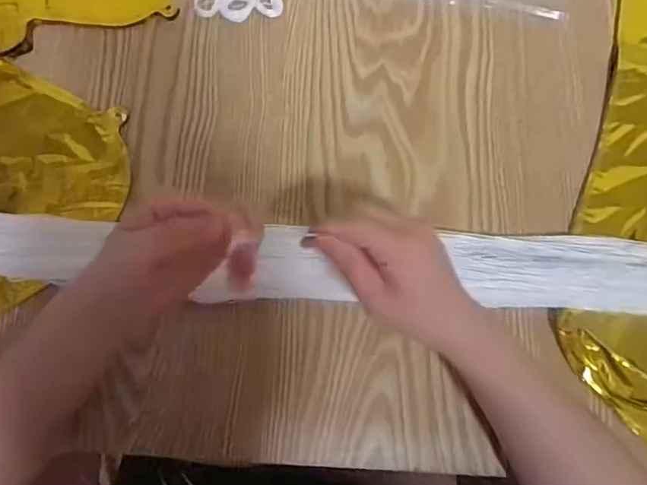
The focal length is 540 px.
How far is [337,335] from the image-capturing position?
41.0 cm

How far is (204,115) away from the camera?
1.405 ft

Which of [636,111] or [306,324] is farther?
[636,111]

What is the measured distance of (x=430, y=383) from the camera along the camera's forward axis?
0.415 metres

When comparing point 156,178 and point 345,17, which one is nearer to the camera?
point 156,178

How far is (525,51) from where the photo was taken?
47.1 cm

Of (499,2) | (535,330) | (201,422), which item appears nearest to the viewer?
(201,422)

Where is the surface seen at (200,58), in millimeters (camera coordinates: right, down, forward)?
(-104, -153, 436)

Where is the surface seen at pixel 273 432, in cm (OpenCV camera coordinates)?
(-3.8, 13.8, 39.2)

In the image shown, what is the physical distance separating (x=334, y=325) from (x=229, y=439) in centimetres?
11.3

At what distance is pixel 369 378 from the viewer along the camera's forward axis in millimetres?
409

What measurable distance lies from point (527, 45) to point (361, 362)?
300mm

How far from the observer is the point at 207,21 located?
1.438 feet

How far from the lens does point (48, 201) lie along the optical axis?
15.71 inches

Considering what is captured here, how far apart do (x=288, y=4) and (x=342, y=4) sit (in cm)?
4.6

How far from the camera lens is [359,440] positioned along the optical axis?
401mm

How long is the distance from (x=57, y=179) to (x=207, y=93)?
5.43 inches

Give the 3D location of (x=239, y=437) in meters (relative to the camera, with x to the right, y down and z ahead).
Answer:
(-0.062, 0.142, 0.391)

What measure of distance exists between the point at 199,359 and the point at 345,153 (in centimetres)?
19.7

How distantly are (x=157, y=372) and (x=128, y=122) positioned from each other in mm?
198

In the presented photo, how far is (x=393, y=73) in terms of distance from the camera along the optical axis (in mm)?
452

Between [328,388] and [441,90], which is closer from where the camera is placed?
[328,388]

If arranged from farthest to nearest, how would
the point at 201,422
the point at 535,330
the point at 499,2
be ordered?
1. the point at 499,2
2. the point at 535,330
3. the point at 201,422
